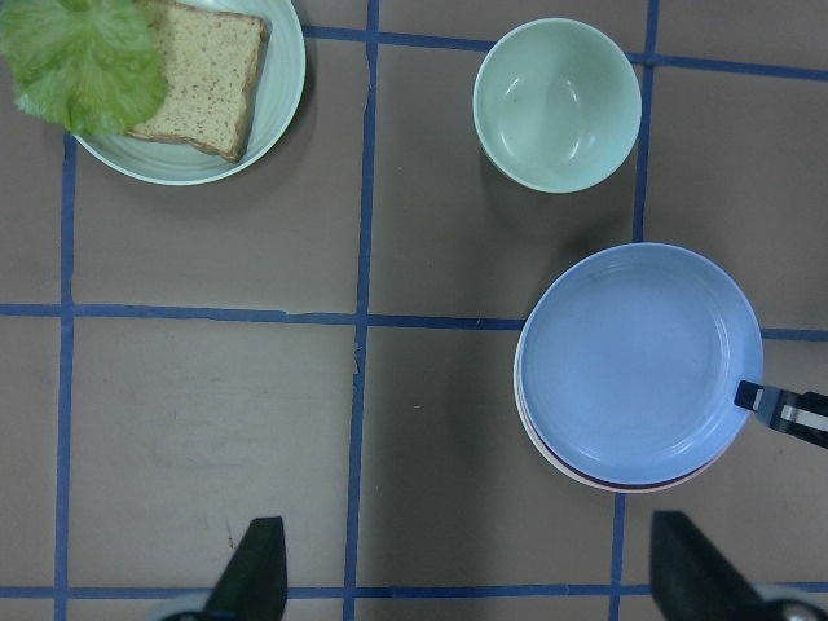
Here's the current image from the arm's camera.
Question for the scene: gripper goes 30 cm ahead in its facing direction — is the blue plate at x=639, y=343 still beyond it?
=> Yes
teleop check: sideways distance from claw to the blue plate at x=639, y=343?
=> Right: 18.2 cm
